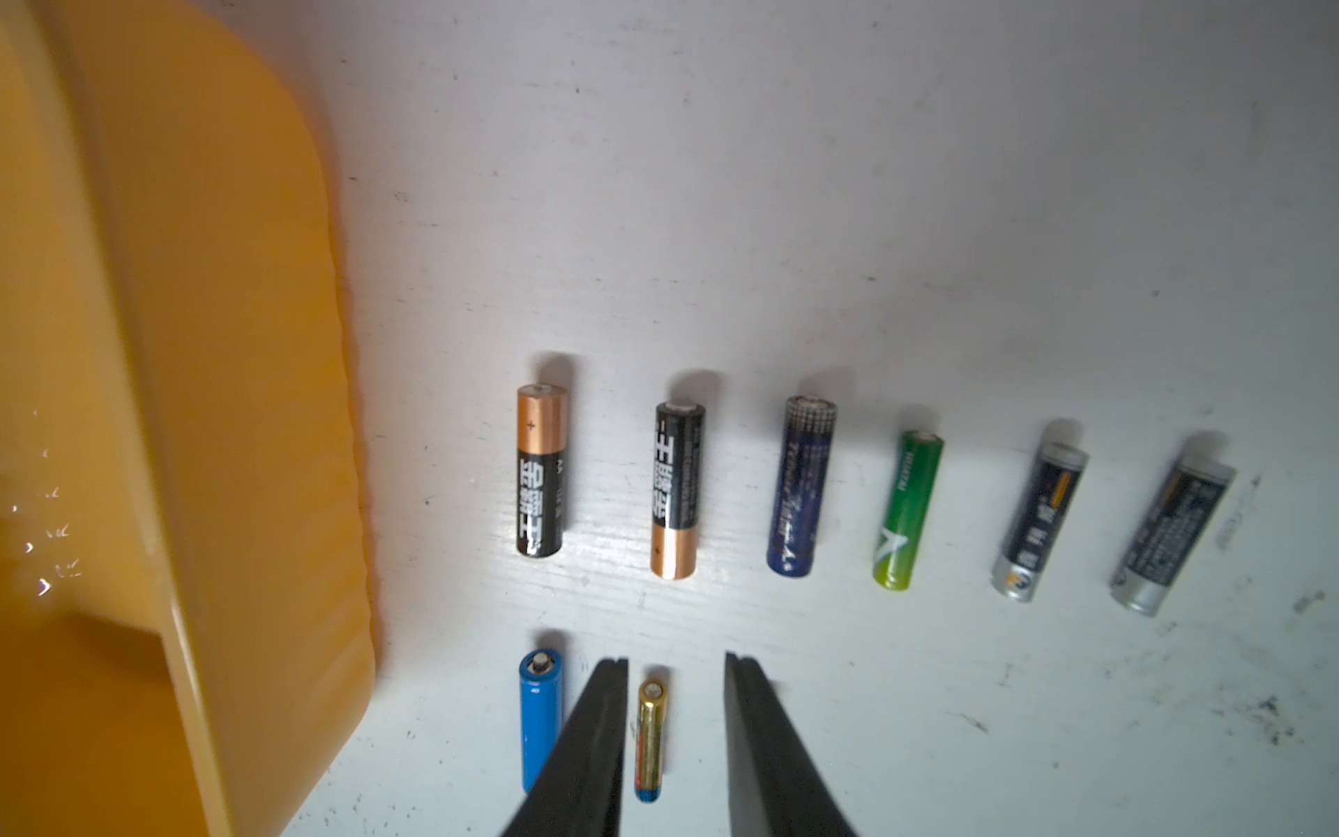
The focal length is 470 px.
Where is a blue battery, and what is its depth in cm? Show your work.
Location: (811, 413)
Opposite edges: (784, 575), (813, 396)
Size in the image = sqrt((813 - 784)^2 + (575 - 396)^2) = 181 px
Real size: about 4.8 cm
Depth = focal length * real size / size in the image = 470 * 4.8 / 181 = 12.5 cm
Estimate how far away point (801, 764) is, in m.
0.066
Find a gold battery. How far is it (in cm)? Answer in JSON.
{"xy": [653, 695], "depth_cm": 15.6}
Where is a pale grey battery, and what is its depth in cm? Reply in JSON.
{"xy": [1192, 492], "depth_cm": 11.9}
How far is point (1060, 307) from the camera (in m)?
0.119
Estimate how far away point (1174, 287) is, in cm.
11.5
